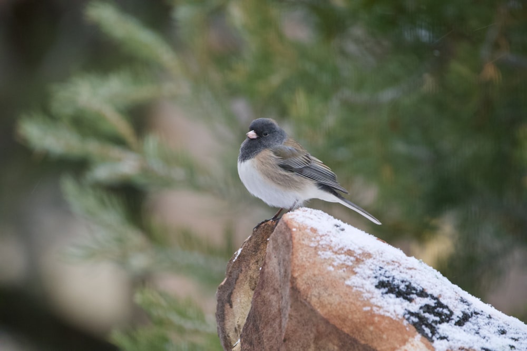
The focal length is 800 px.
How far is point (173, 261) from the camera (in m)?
0.755
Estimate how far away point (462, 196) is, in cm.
68.1
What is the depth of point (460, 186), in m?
0.679
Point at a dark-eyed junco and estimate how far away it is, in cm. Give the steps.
Position in the image: (286, 171)
Edge pixels: (242, 143), (380, 223)
Apparent span = √((380 − 242)² + (223 − 143)²) = 160 px
Real span ≈ 13.2 cm
Distance from the camera = focal length × real span ÷ apparent span = 800 × 13.2 ÷ 160 = 66.0 cm
